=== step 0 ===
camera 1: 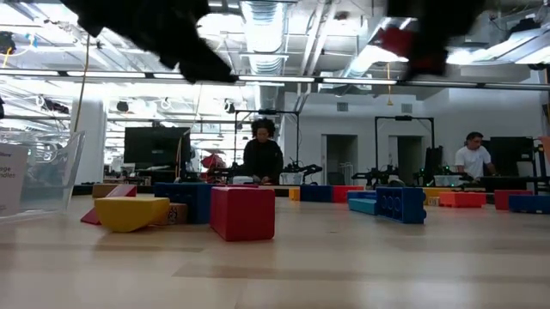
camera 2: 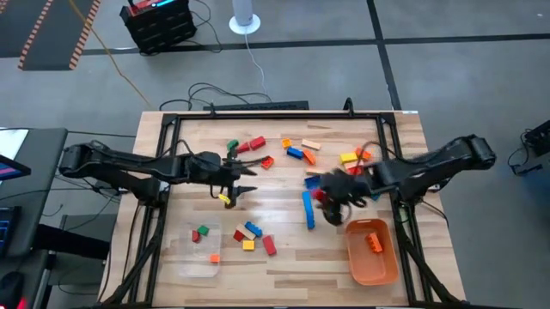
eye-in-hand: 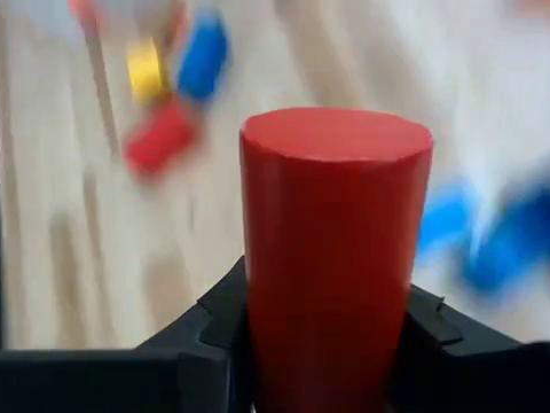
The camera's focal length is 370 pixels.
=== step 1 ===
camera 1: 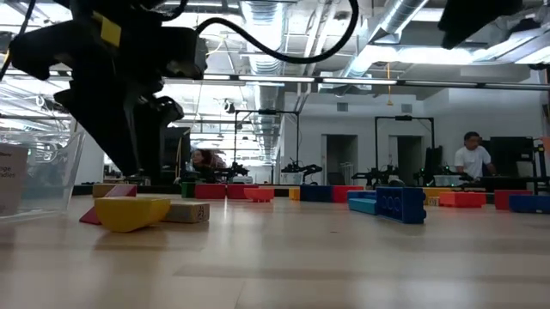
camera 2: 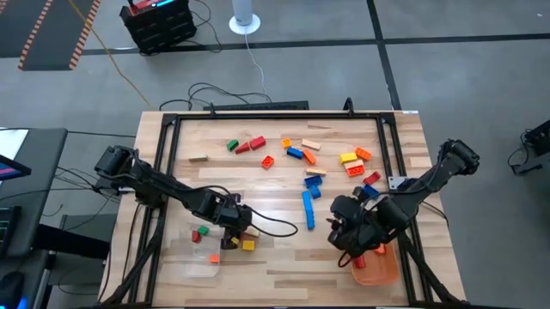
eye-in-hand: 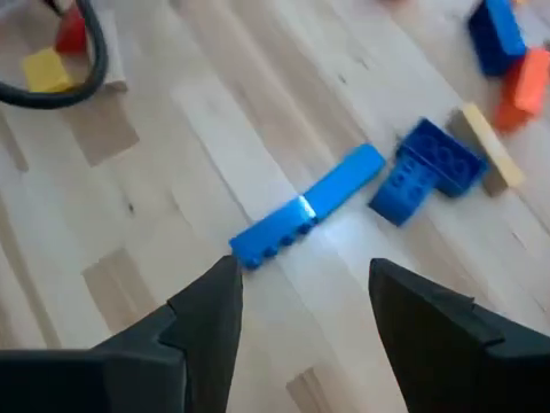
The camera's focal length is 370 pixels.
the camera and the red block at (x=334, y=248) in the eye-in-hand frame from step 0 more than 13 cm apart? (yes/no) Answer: no
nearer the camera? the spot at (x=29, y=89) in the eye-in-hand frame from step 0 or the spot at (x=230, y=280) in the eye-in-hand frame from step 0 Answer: spot at (x=230, y=280) in the eye-in-hand frame from step 0
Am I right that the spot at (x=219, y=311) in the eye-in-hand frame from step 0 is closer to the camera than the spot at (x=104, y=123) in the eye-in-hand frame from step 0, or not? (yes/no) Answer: yes
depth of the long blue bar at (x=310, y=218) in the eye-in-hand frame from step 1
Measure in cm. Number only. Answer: 28.5
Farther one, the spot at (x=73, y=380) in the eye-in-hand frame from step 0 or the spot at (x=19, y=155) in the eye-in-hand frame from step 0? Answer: spot at (x=19, y=155) in the eye-in-hand frame from step 0
